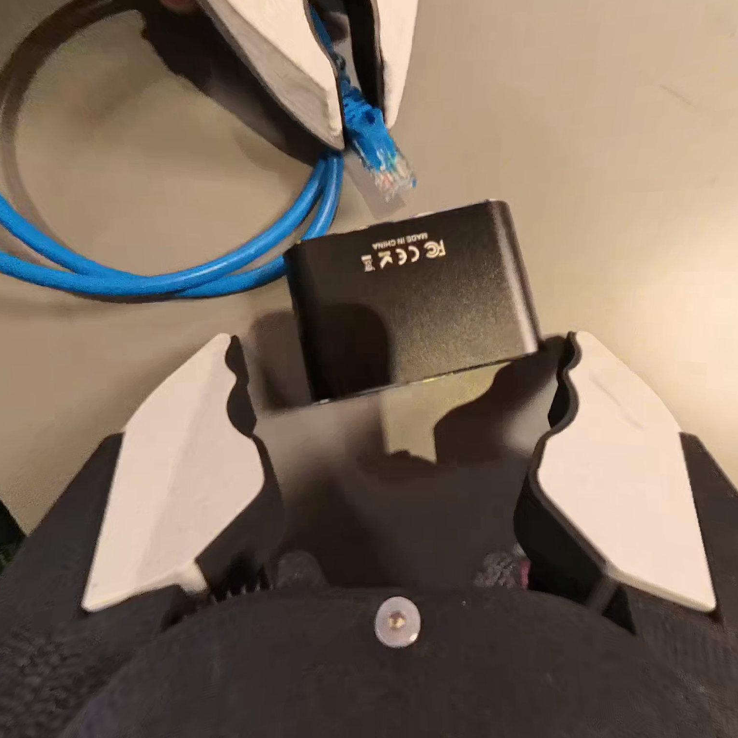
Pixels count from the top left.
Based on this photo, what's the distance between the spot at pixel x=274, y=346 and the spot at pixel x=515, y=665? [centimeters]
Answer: 11.9
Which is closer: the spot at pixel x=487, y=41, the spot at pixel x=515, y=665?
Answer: spot at pixel x=515, y=665
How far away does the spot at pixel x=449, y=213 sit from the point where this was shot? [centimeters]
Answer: 11.9
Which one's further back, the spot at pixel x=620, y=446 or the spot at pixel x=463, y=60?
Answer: spot at pixel x=463, y=60
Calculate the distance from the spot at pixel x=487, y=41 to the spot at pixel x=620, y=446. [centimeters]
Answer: 15.8
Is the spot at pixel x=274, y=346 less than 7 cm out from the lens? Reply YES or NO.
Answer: NO
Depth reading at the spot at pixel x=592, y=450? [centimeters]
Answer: 7.6
